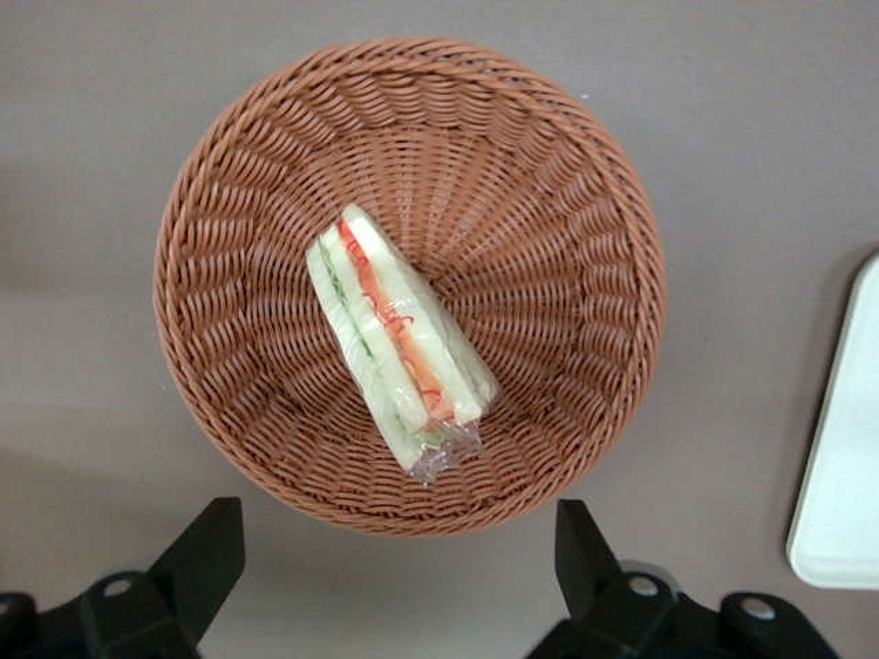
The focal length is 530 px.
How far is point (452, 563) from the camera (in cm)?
41.6
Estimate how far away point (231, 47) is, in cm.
31.6
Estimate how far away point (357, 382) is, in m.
0.27
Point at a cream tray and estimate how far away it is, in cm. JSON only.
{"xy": [841, 452], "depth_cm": 38.5}
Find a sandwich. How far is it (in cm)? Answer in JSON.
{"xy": [396, 338], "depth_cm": 26.6}
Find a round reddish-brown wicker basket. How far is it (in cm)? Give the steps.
Pixel: (577, 206)
Opposite edges: (156, 311), (662, 265)
Size in pixels = √((662 − 156)² + (311 − 265)²) = 508 px
True size ≈ 28.7 cm
Distance = focal length × true size ÷ size in pixels = 530 × 28.7 ÷ 508 = 29.9 cm
